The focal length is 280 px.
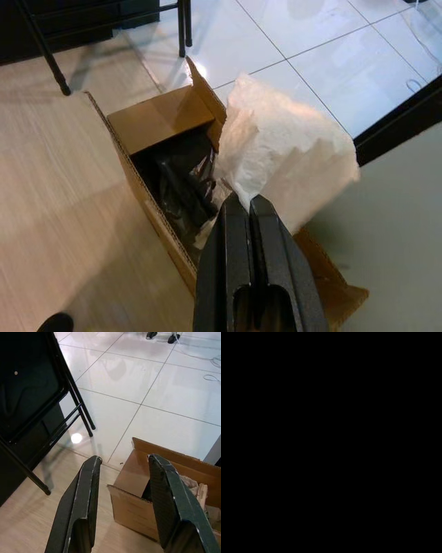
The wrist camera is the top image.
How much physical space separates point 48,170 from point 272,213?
0.798 m

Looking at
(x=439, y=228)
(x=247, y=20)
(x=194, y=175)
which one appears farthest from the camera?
(x=247, y=20)

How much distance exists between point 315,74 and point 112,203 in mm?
817

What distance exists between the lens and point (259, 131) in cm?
10.6

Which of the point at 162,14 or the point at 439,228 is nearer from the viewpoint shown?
the point at 439,228

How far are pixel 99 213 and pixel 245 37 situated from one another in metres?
0.788

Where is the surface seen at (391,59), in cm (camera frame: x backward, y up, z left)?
(-111.7, 42.0, -69.0)

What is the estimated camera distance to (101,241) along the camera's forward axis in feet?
2.276

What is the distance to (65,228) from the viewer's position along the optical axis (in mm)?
691

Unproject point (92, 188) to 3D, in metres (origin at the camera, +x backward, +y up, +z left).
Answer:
(-0.738, -0.063, 0.332)

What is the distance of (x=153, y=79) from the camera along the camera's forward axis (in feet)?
2.946

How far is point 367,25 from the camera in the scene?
1.174 metres

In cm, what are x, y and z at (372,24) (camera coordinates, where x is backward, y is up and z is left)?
(-118.1, 59.3, -65.0)

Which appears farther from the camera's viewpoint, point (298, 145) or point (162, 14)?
point (162, 14)

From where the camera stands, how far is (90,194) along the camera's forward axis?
0.732 m

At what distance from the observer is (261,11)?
1.102m

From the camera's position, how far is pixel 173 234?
355mm

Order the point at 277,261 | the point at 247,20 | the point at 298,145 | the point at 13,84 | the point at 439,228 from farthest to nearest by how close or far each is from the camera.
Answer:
the point at 247,20
the point at 13,84
the point at 439,228
the point at 298,145
the point at 277,261

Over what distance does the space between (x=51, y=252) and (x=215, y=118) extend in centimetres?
51.0

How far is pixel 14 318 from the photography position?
1.995 feet

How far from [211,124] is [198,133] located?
44 mm

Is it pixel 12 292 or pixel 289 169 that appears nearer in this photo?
pixel 289 169

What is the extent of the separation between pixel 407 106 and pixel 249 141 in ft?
0.818
